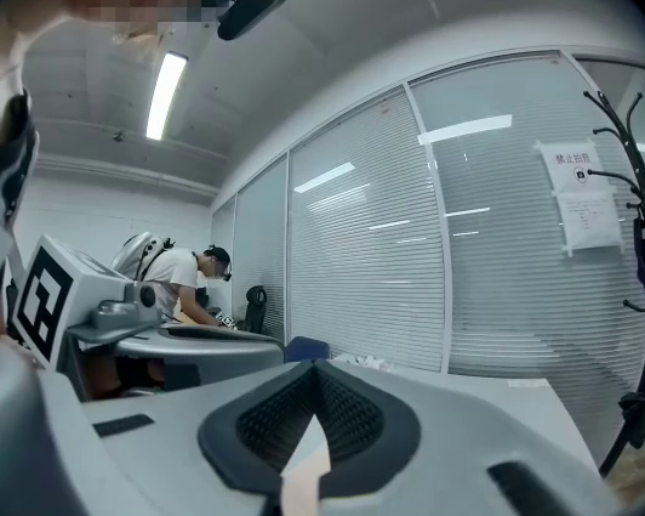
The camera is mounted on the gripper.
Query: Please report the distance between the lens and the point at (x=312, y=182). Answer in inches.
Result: 51.7 in
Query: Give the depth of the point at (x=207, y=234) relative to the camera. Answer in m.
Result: 2.961 m
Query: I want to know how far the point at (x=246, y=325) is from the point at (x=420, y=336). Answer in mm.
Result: 1211 mm
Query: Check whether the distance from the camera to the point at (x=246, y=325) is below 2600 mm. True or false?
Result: true
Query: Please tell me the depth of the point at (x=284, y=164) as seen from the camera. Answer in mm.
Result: 1594 mm
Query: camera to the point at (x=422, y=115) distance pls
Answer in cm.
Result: 80.4 cm
